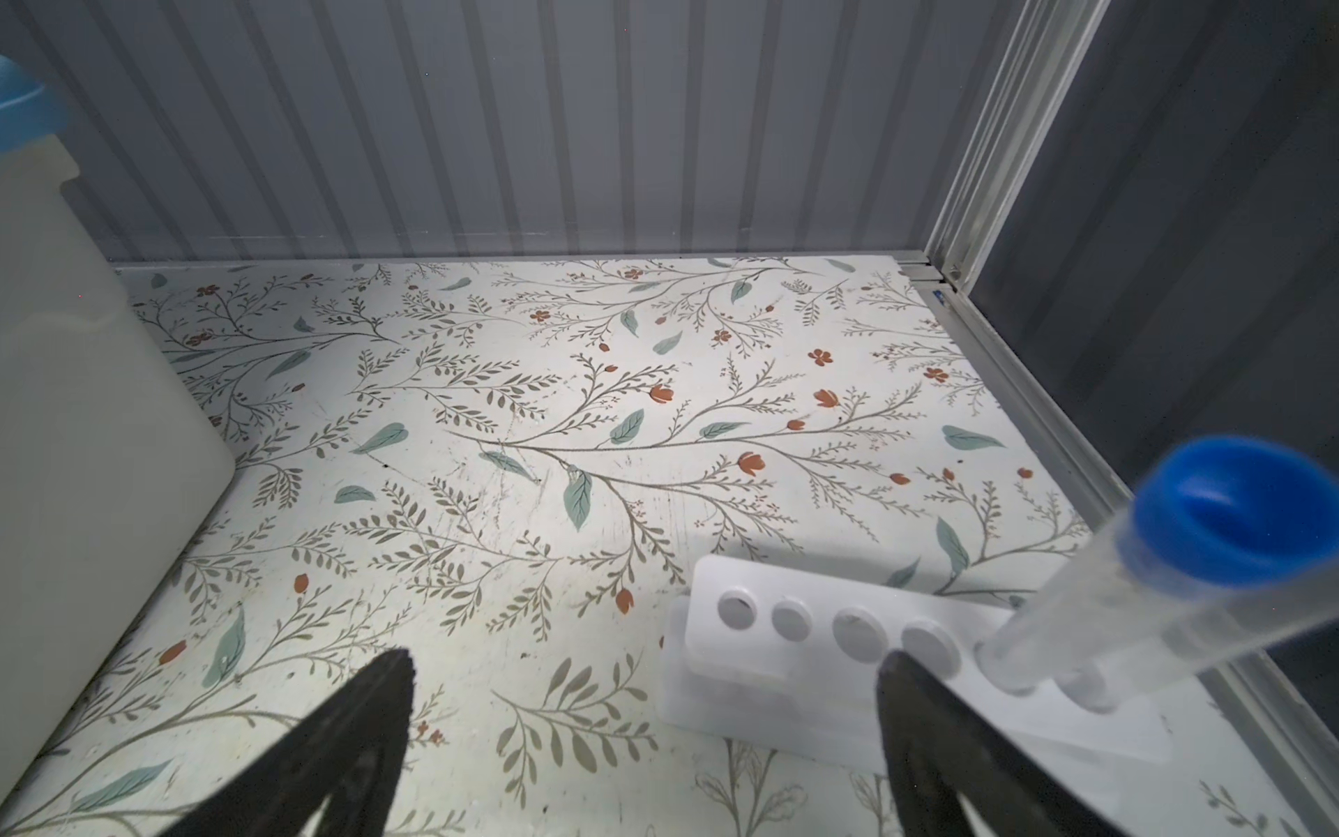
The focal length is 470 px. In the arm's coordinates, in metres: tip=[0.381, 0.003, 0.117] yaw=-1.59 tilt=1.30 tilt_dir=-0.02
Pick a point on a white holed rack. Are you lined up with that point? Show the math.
White holed rack: at (789, 674)
Spot straight below the gripper: (640, 799)
Offset right in the picture ~ 0.047 m
Offset up in the picture ~ 0.021 m
Picture right, in the arm's axes = (cos(yaw), sin(yaw)) = (cos(-1.59), sin(-1.59)) = (-0.019, -1.000)
Picture up, in the arm's axes = (-sin(yaw), cos(yaw)) = (1.000, -0.019)
Move = offset right * picture right + offset up * picture up = 0.047 * (-0.019, -1.000) + 0.021 * (1.000, -0.019) = (0.020, -0.047) m
Goal = tip + move = (0.381, 0.003) + (0.020, -0.047) = (0.401, -0.044) m
Length of the move = sqrt(0.020**2 + (-0.047)**2) = 0.051 m
Lined up (within 0.02 m)? 0.051 >= 0.02, so no
